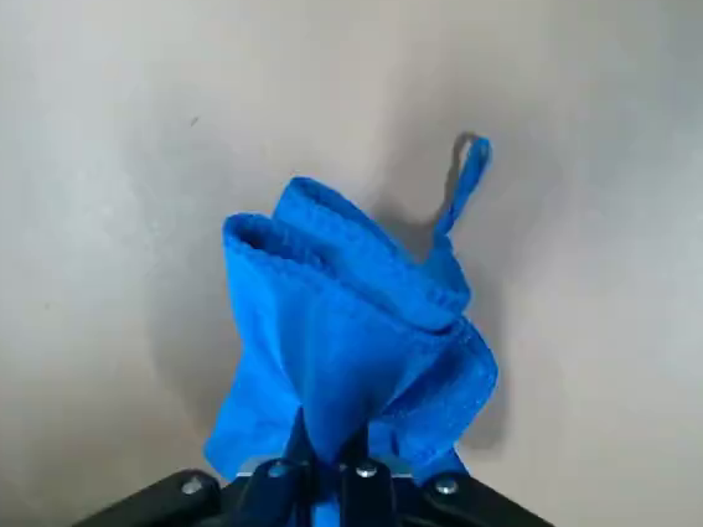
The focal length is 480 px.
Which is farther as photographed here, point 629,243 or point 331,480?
point 629,243

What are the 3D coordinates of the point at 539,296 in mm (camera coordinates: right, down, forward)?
(90, 16, 227)

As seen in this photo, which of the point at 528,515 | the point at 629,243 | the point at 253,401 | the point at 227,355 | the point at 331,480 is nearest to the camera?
the point at 528,515

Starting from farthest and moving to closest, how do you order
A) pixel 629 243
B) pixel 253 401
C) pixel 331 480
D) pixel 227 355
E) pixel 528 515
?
pixel 227 355 > pixel 629 243 > pixel 253 401 > pixel 331 480 > pixel 528 515

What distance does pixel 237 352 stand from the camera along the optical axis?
0.792 ft

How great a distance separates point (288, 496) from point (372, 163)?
15.1cm

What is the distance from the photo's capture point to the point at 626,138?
204mm

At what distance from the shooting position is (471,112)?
207mm

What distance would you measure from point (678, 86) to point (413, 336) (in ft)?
0.55

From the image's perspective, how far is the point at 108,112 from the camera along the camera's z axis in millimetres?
219

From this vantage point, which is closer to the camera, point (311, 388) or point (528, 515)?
point (528, 515)

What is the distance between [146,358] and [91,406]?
4.7 cm

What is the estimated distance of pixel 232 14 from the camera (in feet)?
0.67

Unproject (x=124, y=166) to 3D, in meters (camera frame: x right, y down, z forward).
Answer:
(-0.106, -0.045, 0.225)

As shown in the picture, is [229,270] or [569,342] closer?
[229,270]

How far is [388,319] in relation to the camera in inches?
4.97

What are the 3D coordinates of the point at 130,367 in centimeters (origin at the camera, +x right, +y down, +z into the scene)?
(-11.4, 5.4, 25.0)

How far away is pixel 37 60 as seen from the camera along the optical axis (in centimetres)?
21.6

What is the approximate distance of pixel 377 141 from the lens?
0.21 m

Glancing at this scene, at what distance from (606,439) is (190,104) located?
10.35 inches

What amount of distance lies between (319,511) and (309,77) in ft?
0.55

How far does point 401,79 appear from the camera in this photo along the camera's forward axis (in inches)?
8.09
